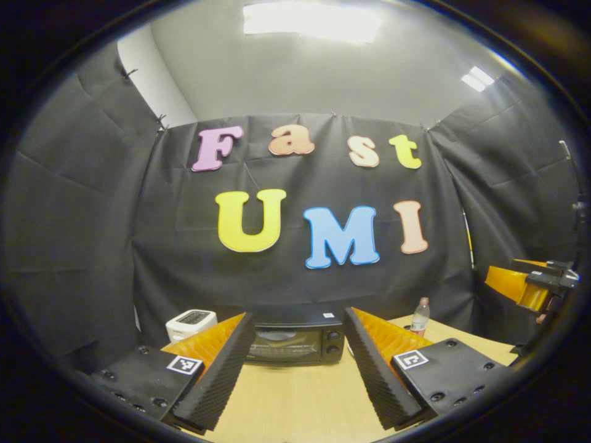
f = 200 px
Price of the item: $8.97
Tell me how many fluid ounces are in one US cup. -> 8 fluid ounces
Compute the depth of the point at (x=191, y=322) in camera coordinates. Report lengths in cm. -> 53.8cm.
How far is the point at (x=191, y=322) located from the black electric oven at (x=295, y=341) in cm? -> 37.2cm.
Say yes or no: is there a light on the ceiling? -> Yes
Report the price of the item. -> $8.97
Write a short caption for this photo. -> Gripper facing a toaster oven beneath colorful letters
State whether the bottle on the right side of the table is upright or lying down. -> Upright
